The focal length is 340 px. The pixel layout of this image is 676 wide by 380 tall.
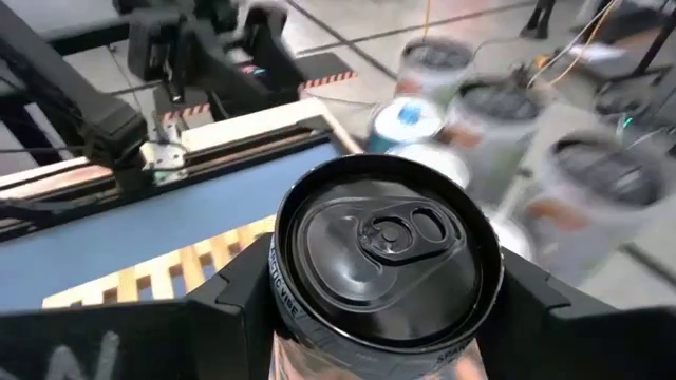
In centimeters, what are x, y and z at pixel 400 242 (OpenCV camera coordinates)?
(1.4, 1.2, 8.3)

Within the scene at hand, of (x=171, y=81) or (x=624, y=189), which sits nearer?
(x=624, y=189)

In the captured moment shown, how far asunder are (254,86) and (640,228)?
284mm

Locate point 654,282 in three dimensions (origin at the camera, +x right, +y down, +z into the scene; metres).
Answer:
(1.313, 0.384, 1.417)

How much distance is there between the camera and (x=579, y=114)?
2323mm

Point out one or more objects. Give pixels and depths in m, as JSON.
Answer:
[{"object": "black-topped can", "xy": [386, 253], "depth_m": 0.080}]

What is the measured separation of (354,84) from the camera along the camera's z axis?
2.615 metres

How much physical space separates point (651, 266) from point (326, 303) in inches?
77.70

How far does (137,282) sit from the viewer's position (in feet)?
1.004

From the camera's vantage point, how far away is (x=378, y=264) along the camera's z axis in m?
0.080

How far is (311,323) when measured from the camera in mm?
72

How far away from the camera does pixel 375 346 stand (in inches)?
2.70

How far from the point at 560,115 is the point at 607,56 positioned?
98.4 cm

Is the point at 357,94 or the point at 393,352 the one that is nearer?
the point at 393,352

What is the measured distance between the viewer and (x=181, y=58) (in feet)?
0.919

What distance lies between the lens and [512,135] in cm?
20.9

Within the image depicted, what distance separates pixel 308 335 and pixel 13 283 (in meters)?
0.582

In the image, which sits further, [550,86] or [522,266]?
[550,86]
